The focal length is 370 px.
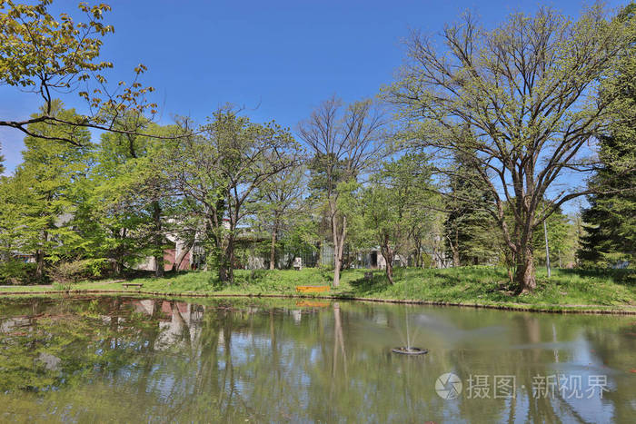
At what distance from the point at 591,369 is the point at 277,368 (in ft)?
18.0

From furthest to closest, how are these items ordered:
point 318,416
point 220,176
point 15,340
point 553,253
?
point 553,253, point 220,176, point 15,340, point 318,416

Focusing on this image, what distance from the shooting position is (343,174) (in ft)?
82.9

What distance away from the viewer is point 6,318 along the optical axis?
1209 cm

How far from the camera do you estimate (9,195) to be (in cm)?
2438

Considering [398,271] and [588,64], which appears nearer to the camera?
[588,64]

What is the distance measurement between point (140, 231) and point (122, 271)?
7.95 meters

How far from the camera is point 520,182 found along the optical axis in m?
16.7

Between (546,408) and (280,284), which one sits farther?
(280,284)

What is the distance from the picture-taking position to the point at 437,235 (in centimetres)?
3481

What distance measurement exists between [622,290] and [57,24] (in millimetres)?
20705

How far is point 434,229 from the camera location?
31781 mm

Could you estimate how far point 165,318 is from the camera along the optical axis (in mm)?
12938

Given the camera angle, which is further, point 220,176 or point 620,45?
point 220,176

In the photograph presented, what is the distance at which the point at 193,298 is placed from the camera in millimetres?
20859

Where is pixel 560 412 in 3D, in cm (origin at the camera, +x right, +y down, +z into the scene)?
(296, 246, 452)

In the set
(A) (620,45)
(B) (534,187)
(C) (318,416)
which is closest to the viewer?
(C) (318,416)

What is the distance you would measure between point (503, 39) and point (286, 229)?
16.8m

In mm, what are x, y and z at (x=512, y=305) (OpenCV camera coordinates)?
(7920, 3803, 15000)

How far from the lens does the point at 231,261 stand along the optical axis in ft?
77.3

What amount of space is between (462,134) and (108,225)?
2427 cm

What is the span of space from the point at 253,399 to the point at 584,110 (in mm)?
15217

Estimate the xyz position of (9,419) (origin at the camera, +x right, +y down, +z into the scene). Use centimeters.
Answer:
(-343, 232, 411)
